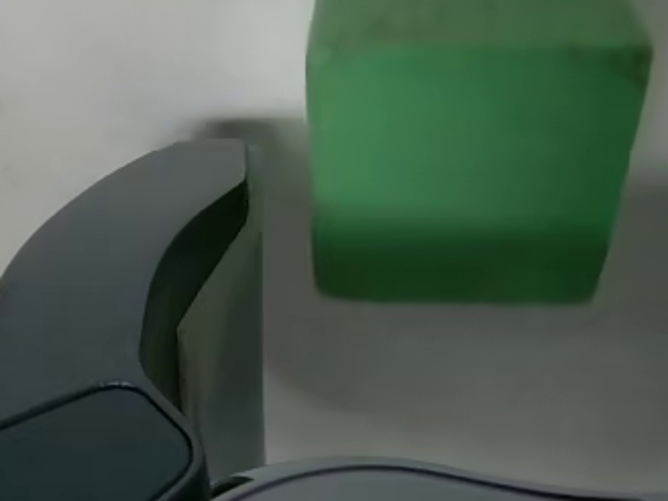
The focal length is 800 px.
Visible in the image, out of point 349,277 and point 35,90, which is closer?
point 349,277

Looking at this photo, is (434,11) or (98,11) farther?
(98,11)

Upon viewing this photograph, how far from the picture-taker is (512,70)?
0.092 m

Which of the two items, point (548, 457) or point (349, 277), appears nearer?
point (349, 277)

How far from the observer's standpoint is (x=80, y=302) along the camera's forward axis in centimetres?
8.5

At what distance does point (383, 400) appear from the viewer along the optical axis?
18.2cm

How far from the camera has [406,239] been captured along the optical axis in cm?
10.5

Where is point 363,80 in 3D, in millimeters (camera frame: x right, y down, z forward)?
(3, -20, 93)

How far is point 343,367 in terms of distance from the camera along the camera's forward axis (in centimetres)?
17.6

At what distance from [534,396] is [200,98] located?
0.321 feet

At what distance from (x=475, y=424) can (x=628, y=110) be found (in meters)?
0.106

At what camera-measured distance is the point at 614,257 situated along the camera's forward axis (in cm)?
15.5

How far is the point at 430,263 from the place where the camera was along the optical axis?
10.7 centimetres

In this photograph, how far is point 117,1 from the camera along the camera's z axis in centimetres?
12.6

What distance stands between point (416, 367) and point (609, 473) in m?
0.057

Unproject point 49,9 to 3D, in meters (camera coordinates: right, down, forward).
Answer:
(-0.047, -0.040, 0.127)
